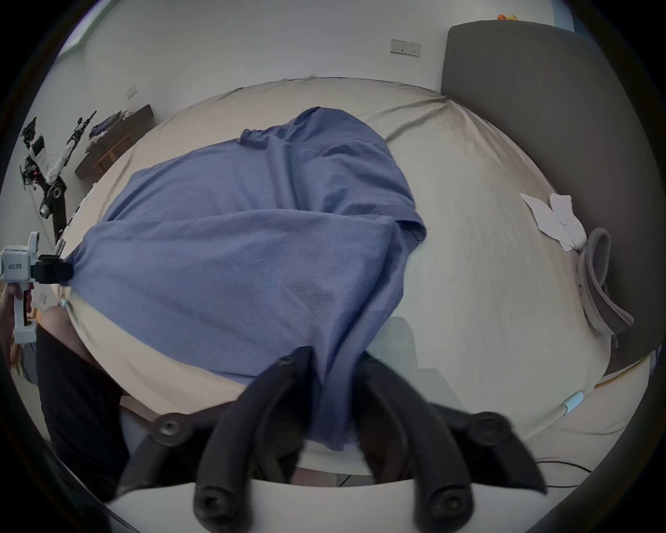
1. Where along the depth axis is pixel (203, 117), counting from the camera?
I'd say 21.0 inches.
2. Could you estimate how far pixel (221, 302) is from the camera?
Around 5.8 inches.
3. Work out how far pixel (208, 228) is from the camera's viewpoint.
Estimated at 7.0 inches.
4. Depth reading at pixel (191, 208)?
8.5 inches.
